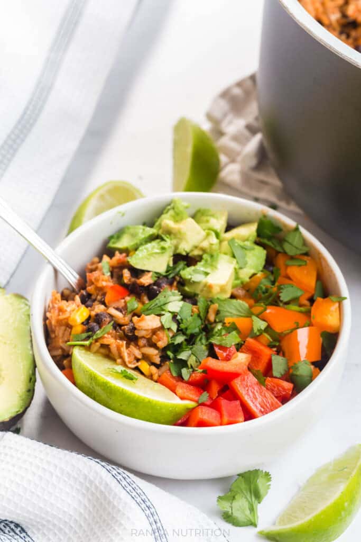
Depth to the diced avocado at pixel (211, 276), please.
0.544 m
Who's closer to the camera, the beige cloth napkin at pixel (244, 145) or the white ceramic bowl at pixel (176, 439)?
The white ceramic bowl
How far does the camera sit from the lime slice at pixel (125, 389)?
0.498 m
How far from the camera would you say the surface at (26, 102) is?
0.641 m
So how far away from us is the white bowl rim at pixel (174, 428) in this picture?
0.490 m
Could you tell me how far apart the white bowl rim at pixel (174, 428) and the surface at (222, 303) really are?
0.076 m
how far behind the surface at (219, 443), depth-wise, is the surface at (243, 12)?
0.290 m
Let me know the depth of the diced red bell pepper at pixel (225, 367).
0.515 m
